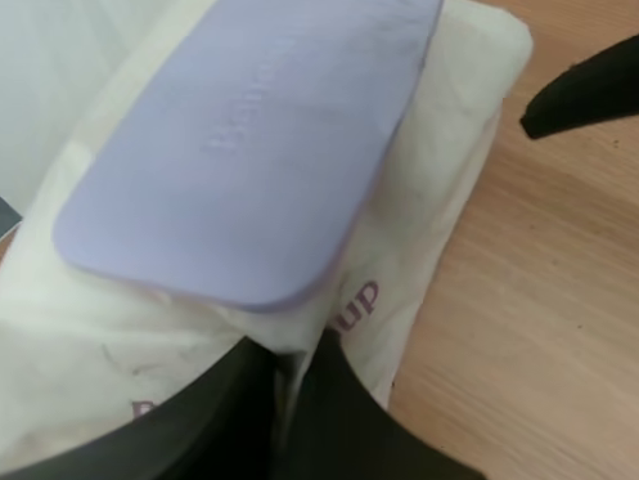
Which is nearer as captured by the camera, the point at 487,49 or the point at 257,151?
the point at 257,151

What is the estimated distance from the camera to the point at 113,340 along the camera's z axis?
4.92 inches

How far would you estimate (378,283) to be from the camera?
5.44 inches

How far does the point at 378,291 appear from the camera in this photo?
0.456ft

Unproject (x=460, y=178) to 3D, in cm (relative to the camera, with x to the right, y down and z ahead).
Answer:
(4.3, -1.9, 15.1)

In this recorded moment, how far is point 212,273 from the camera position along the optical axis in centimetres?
10.7

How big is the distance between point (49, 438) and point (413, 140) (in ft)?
0.41

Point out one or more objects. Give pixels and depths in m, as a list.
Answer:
- pack (441, 122): 0.149 m

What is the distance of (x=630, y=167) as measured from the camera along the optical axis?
0.687 feet

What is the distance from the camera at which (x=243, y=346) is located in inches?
4.39

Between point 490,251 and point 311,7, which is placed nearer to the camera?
point 311,7

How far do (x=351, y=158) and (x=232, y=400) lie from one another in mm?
60

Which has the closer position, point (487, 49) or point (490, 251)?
point (487, 49)

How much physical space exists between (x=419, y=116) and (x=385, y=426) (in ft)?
0.32

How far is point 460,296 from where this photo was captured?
0.599 feet

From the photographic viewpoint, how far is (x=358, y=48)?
0.450 ft

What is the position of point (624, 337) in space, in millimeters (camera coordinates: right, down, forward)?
(109, 35, 171)

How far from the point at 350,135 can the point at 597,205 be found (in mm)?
134
